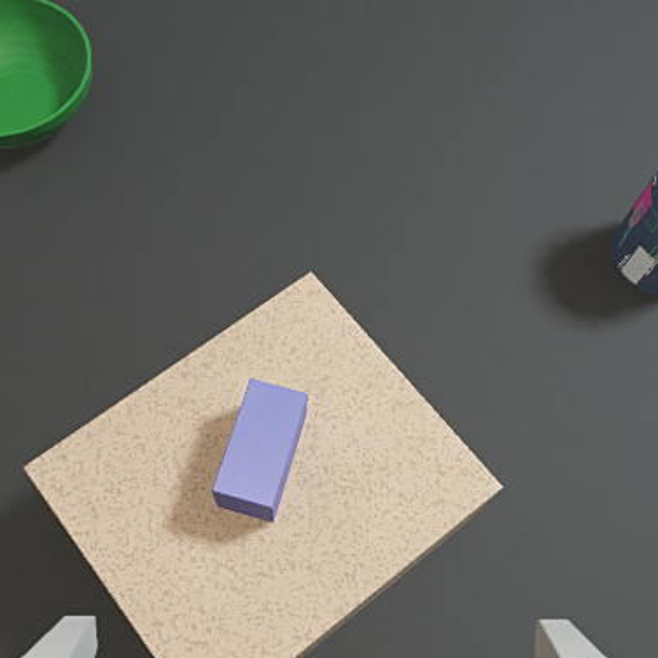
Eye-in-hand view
> Robot, how far are your fingertips from the block at column 261, row 450?
250 millimetres
> Please estimate how far the box at column 328, row 520 lies ahead of the gripper tips along its pointing axis.
259 millimetres
> Distance between end-effector fingertips and the spot at pixel column 154, row 543?
279 millimetres
